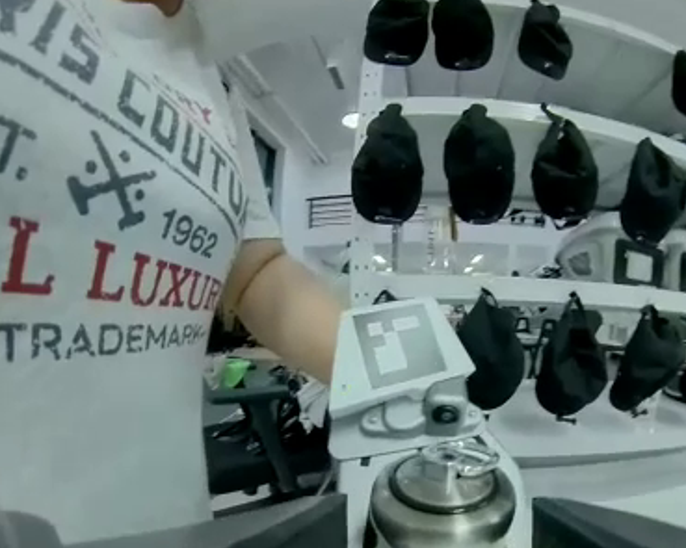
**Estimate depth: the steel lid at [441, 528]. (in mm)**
The steel lid at [441, 528] lies at roughly 54 mm from the camera.

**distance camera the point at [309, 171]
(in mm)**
The point at [309, 171] sits 6884 mm from the camera.

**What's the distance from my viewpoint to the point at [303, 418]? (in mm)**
From the viewpoint of this photo, the point at [303, 418] is 1083 mm away.

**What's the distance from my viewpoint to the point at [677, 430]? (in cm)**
The depth of the point at [677, 430] is 32.5 cm.

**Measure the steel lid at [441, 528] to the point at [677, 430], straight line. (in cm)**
The steel lid at [441, 528] and the point at [677, 430] are 95.7 cm apart.

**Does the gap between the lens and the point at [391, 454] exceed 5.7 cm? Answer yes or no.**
yes

